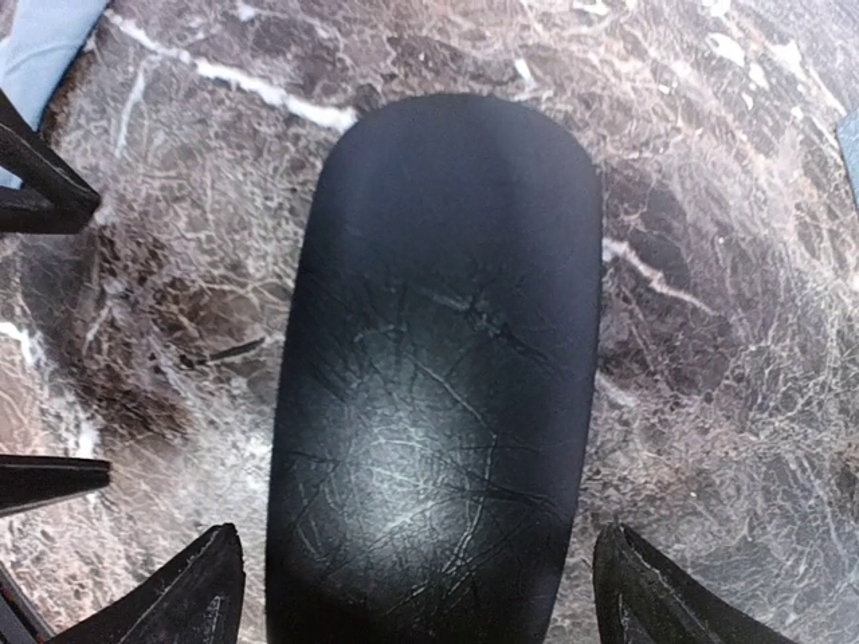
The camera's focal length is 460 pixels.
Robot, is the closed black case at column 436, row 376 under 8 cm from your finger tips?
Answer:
yes
